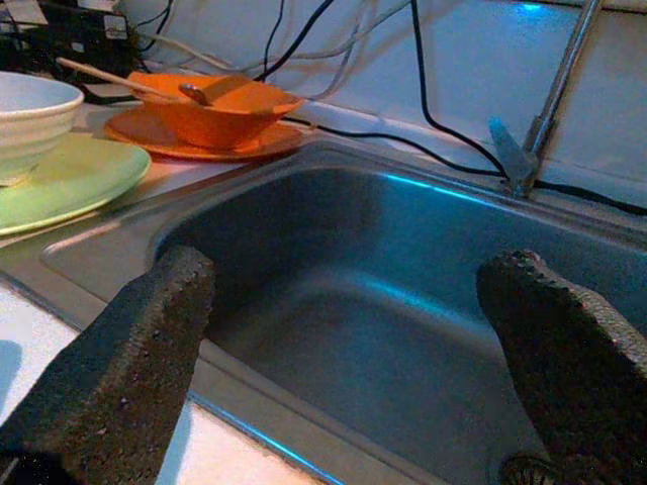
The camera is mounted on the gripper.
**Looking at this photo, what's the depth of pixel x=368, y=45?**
~54.6 cm.

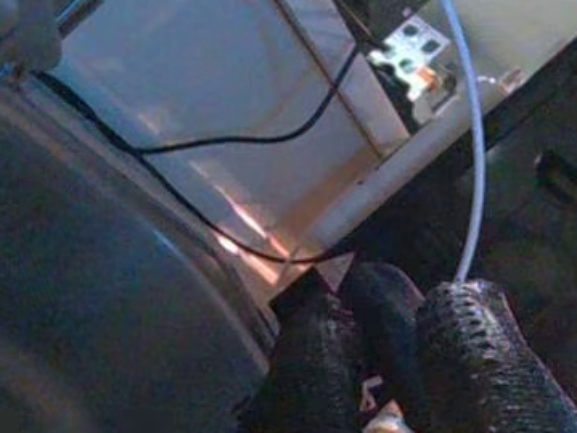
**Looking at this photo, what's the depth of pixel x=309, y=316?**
~8.7 cm.

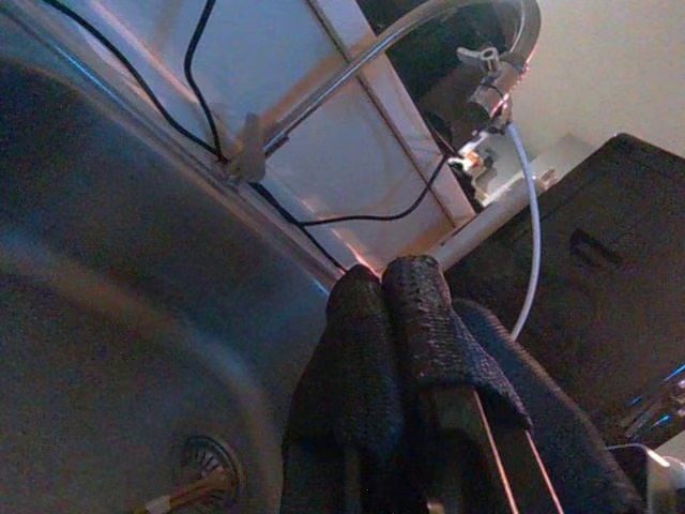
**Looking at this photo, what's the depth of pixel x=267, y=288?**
~53.0 cm.

